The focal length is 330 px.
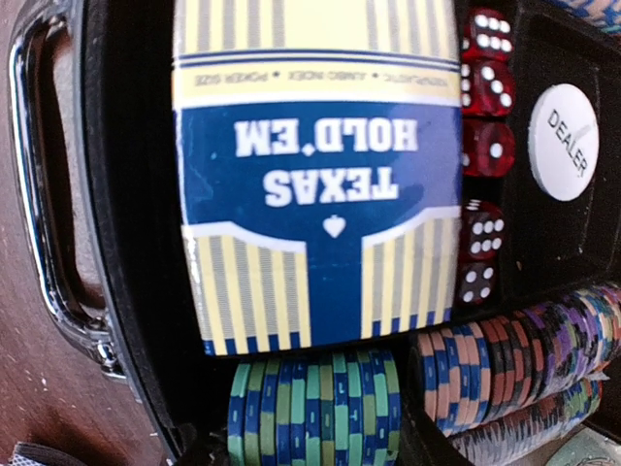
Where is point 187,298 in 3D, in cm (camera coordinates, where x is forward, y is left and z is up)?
(7.1, 2.9, -1.6)

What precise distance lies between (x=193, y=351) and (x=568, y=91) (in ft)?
0.508

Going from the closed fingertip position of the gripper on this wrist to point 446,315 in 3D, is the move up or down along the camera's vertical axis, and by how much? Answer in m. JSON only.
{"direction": "up", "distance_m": 0.032}

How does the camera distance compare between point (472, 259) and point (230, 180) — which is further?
point (472, 259)

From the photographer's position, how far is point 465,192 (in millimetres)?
94

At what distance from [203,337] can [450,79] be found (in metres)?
0.084

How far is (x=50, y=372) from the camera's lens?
9.7 cm

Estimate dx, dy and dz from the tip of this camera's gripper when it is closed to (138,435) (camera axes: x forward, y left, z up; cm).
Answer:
(2.1, 8.1, -3.7)

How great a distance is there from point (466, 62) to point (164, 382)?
4.42 inches

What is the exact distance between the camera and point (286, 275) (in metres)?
0.071

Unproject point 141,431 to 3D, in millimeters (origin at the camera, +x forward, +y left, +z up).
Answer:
(112, 77, -89)

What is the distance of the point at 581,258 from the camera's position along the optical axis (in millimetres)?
119

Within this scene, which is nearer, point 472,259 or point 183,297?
point 183,297

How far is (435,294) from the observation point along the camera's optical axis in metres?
0.080

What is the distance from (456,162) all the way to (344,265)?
3.6cm

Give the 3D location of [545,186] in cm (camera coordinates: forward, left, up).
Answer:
(10.3, -8.7, 1.6)

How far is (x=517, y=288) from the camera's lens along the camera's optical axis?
0.102 metres

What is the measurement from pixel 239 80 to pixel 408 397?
0.291 feet

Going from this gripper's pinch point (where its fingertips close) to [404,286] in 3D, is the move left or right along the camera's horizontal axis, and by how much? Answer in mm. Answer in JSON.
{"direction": "right", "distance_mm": 20}

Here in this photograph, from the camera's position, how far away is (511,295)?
9.6cm

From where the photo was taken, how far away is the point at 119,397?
0.106 meters

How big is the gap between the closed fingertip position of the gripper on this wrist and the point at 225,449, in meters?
0.033

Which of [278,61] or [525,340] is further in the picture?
[525,340]

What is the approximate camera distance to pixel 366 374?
0.079 m
